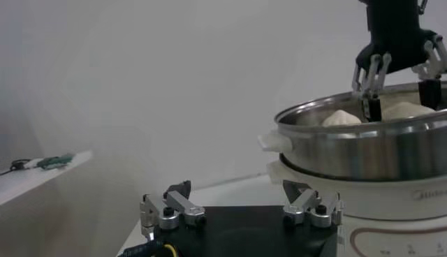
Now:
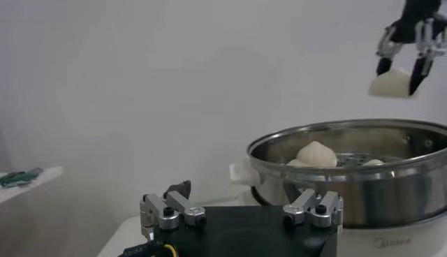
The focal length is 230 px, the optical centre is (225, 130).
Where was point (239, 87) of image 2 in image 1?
[256, 65]
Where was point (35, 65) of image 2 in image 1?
[58, 56]
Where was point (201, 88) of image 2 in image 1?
[218, 68]
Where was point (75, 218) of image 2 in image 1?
[105, 200]
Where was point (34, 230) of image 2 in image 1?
[69, 212]
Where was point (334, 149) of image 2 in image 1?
[358, 115]
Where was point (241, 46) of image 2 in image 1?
[256, 23]
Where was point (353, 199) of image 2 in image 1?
[387, 154]
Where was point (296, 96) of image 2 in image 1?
[314, 70]
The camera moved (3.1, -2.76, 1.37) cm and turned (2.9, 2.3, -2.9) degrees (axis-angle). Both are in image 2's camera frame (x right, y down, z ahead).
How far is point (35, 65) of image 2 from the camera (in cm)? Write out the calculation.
Same point in image 1: (58, 56)
Lens distortion: small
Corrected for the turn = (58, 56) rotated by (-2.9, -2.3, 2.9) degrees = (50, 58)
Disparity in x = 50 - 35 = 15 px
Pixels from centre = 50 - 225 = -175 px
Depth = (focal length · move right - pixels from centre · move ahead) / disparity = (230 · 3.1 - (-175) · 1.37) / 15 = (713 - (-239.75)) / 15 = 952.75 / 15 = 63.5 cm
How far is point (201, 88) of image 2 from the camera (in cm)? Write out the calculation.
Same point in image 1: (218, 68)
Lens distortion: small
Corrected for the turn = (218, 68) rotated by (-2.9, -2.3, 2.9) degrees = (212, 80)
Disparity in x = 212 - 201 = 11 px
Pixels from centre = 212 - 225 = -13 px
Depth = (focal length · move right - pixels from centre · move ahead) / disparity = (230 · 3.1 - (-13) · 1.37) / 11 = (713 - (-17.81)) / 11 = 730.81 / 11 = 66.4 cm
